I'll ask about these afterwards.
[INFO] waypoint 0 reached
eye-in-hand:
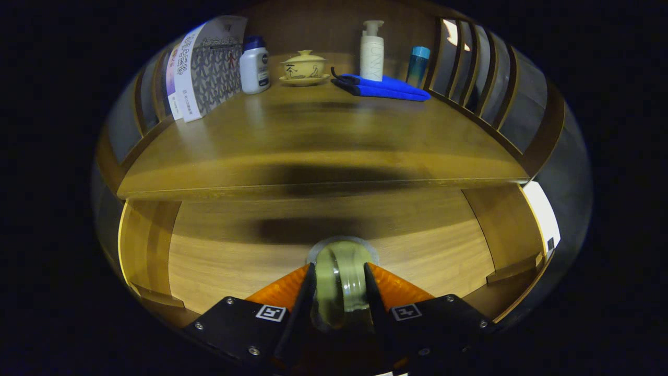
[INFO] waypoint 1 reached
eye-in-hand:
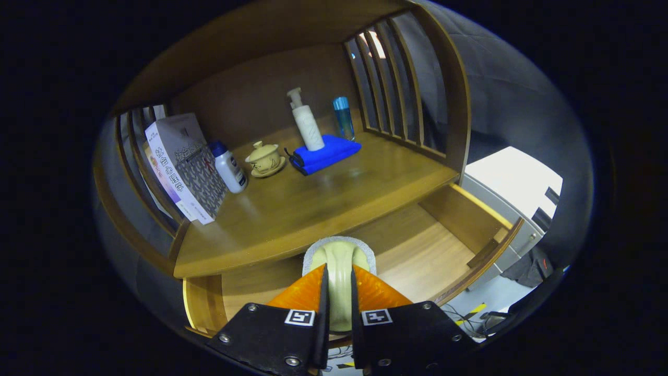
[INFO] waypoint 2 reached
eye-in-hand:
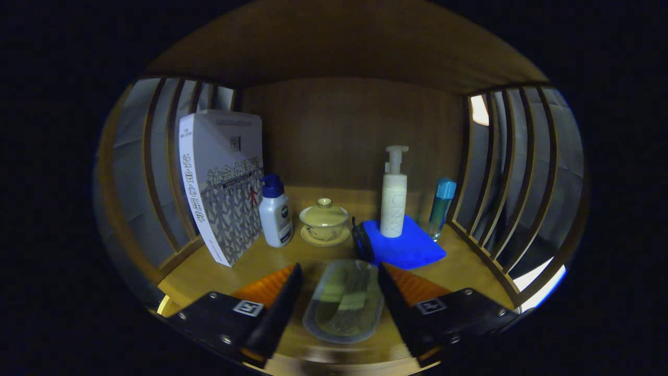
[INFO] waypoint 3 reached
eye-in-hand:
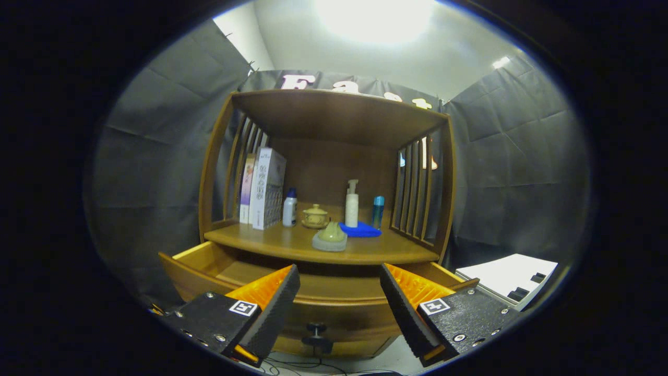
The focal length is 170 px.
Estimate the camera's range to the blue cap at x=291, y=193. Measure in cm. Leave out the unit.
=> 50.6
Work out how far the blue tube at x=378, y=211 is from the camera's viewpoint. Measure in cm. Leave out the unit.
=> 55.6
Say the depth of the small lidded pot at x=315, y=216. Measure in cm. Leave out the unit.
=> 51.3
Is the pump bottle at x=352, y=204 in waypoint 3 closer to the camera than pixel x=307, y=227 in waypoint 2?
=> no
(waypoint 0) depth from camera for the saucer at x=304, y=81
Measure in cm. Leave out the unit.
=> 20.3
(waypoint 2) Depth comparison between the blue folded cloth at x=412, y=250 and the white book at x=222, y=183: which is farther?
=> blue folded cloth
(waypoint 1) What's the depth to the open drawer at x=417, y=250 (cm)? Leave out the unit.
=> 24.3
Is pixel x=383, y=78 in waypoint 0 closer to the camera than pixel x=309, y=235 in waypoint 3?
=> yes
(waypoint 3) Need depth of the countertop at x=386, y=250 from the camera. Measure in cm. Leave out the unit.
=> 35.5
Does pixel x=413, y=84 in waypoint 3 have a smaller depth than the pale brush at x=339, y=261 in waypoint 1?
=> no
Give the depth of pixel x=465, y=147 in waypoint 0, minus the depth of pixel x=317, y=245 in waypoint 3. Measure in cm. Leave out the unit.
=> -20.6
